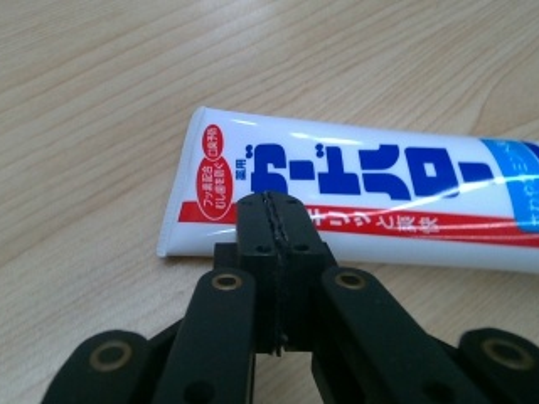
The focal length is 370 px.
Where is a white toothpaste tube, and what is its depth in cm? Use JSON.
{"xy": [416, 197], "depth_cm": 11.8}
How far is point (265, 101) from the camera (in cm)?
15.4
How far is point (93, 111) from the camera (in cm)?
15.2
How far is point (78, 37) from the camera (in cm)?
17.1
